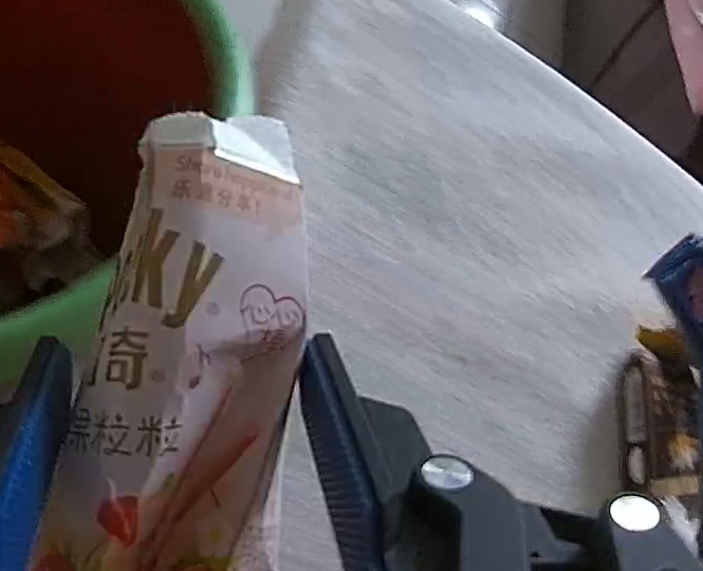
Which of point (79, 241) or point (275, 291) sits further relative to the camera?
point (79, 241)

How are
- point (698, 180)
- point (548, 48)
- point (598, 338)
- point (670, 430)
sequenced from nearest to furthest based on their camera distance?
point (670, 430)
point (598, 338)
point (698, 180)
point (548, 48)

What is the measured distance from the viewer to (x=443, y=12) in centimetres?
37.2

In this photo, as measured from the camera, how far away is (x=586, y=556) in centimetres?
7.9

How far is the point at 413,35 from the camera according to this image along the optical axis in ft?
1.139

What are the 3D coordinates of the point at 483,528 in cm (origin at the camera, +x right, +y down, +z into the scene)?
(1.7, 3.0, 7.6)

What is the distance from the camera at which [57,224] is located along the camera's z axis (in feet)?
1.044

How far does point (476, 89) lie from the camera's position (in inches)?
13.98

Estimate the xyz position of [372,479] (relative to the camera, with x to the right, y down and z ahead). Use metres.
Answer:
(0.004, 0.026, 0.085)

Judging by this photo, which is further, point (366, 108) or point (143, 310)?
point (366, 108)

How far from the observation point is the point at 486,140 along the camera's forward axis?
339 millimetres

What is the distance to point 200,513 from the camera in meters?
0.106

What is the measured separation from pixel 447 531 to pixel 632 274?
1.067 feet

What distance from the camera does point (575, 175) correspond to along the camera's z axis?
37.0cm

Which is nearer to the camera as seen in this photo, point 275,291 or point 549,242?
point 275,291

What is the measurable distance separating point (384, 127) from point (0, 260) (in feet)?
0.682

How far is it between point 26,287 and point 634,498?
12.48 inches

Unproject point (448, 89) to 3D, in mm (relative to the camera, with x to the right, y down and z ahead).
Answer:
(56, -104, 344)

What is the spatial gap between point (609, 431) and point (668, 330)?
0.067m

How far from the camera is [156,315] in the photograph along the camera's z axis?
0.103 meters

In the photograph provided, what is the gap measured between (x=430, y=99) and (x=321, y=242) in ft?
0.389

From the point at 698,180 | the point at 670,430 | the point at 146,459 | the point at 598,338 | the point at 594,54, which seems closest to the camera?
the point at 146,459

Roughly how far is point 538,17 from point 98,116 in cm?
132.1
